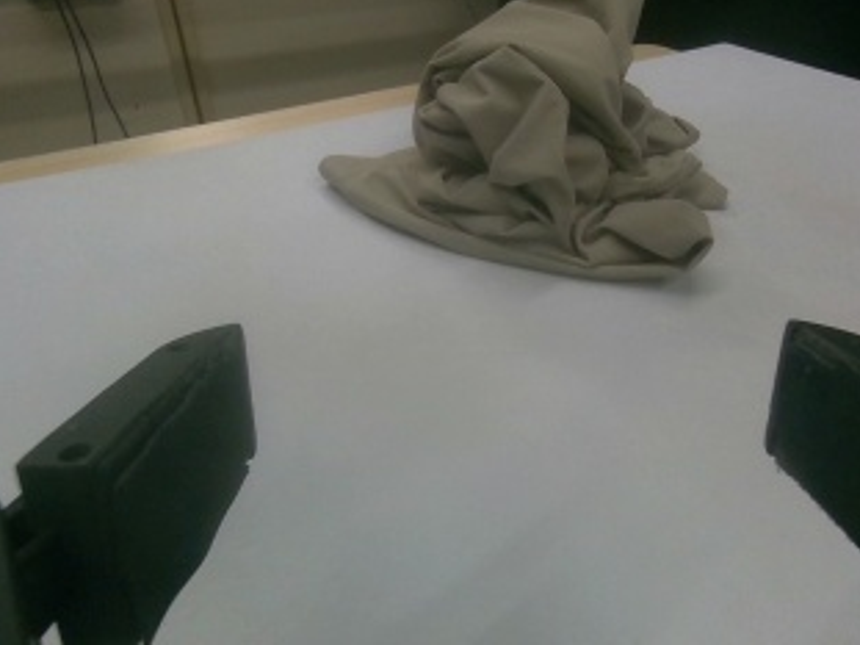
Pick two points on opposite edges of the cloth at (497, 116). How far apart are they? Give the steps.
Real size ≈ 13.1 cm
Opposite edges: (465, 32), (558, 272)
Size in the image = sqrt((558 - 465)^2 + (272 - 32)^2) = 257 px
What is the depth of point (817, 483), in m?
0.084
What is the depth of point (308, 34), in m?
1.530
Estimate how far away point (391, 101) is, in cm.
54.1
